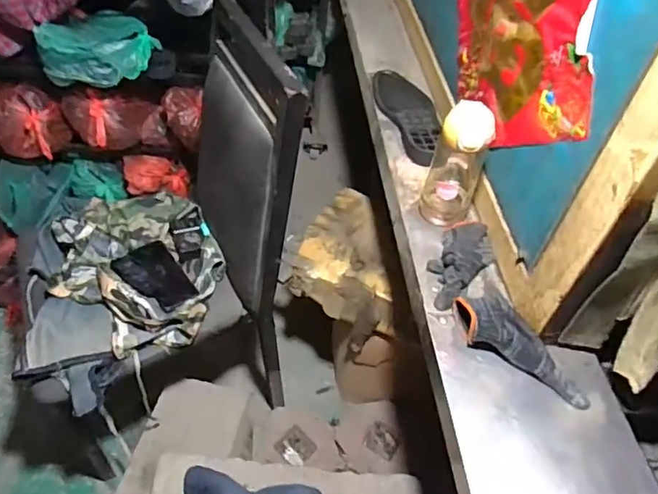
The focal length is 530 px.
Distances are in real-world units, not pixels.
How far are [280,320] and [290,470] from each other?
22.33 inches

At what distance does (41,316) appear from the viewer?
895mm

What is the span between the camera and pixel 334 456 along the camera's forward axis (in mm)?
1230

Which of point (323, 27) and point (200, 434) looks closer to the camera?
point (200, 434)

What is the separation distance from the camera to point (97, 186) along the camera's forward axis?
1530 millimetres

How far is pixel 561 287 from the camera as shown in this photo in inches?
24.73

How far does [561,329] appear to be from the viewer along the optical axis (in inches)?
26.40

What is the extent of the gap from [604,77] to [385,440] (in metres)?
0.970

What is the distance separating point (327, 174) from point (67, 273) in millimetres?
1250

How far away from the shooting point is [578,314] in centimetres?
64.6

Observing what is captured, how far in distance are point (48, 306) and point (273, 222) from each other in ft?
1.464

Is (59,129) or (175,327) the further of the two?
(59,129)

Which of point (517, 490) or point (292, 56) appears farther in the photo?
point (292, 56)

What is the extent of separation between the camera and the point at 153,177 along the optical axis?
147.7 cm

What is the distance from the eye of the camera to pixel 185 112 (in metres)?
1.303

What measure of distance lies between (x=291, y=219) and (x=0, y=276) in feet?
3.404

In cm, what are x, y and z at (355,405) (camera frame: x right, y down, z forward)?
(6.2, 39.3, 131.0)

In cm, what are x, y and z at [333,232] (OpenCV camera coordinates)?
(0.8, -3.3, 118.5)

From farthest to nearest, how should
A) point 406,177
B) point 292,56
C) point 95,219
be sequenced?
point 292,56, point 95,219, point 406,177

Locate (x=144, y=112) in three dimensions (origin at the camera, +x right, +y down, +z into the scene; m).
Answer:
(-0.500, -0.364, 1.388)

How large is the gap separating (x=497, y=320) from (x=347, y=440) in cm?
70.0

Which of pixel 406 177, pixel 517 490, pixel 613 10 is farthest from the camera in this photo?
pixel 406 177

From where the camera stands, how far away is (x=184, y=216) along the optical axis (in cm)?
112.6
